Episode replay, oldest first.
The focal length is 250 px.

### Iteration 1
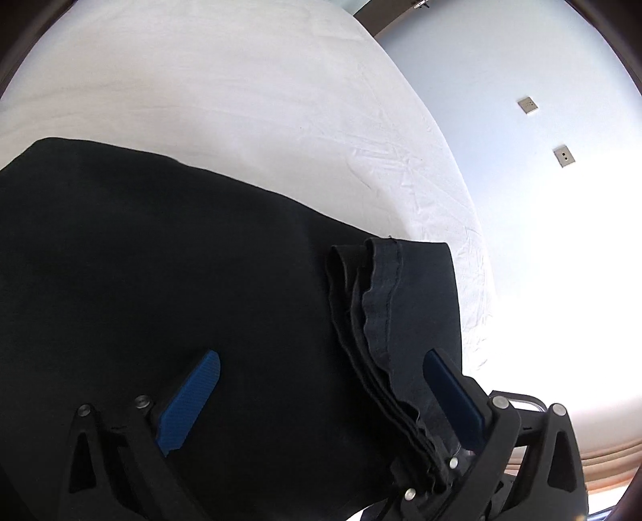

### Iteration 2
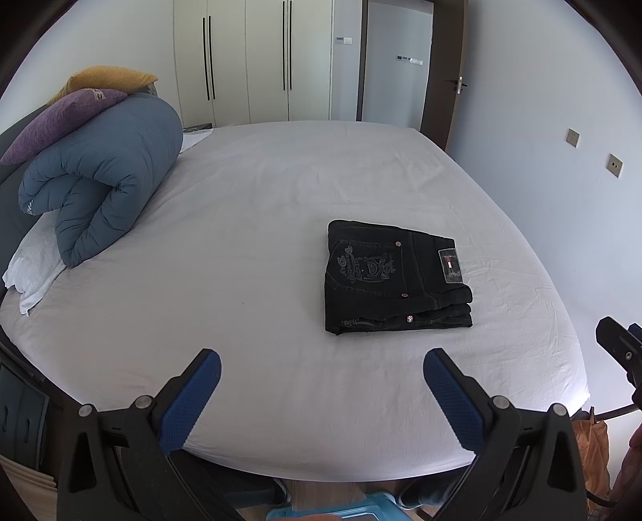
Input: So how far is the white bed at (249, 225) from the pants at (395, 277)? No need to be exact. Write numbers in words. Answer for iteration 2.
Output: Thirty-seven centimetres
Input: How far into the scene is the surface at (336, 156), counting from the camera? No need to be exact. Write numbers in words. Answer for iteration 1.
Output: Seventeen centimetres
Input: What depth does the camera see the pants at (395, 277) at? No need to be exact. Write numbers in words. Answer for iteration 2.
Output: Forty-three centimetres
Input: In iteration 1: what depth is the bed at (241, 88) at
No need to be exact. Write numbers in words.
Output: Fifteen centimetres
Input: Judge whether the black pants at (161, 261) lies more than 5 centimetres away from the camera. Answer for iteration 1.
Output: Yep
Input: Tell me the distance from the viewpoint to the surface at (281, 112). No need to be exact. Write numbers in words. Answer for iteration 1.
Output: Sixteen centimetres
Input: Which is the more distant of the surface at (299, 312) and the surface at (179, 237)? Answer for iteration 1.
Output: The surface at (299, 312)
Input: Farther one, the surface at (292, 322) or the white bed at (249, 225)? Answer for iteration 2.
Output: The white bed at (249, 225)
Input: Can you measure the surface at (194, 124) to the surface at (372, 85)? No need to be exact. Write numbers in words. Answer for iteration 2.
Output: Two hundred twenty-four centimetres
